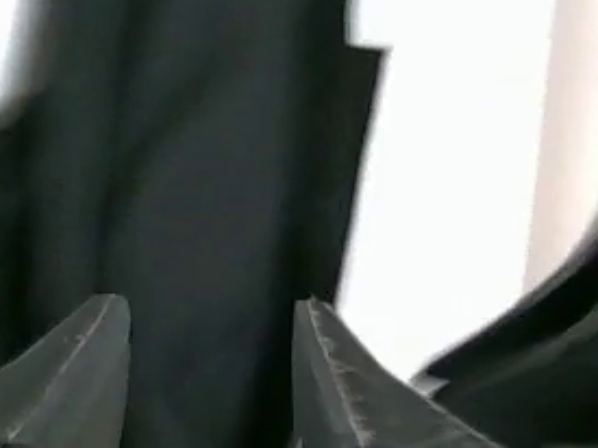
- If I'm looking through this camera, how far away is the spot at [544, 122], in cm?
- About 83.5 cm.
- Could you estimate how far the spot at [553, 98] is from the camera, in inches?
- About 32.5 in.
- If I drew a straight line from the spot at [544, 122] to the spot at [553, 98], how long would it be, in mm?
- About 24 mm.
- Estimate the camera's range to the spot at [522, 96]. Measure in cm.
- About 72.5 cm.
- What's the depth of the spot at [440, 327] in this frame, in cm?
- About 63.4 cm.
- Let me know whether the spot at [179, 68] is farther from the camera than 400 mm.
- Nope.
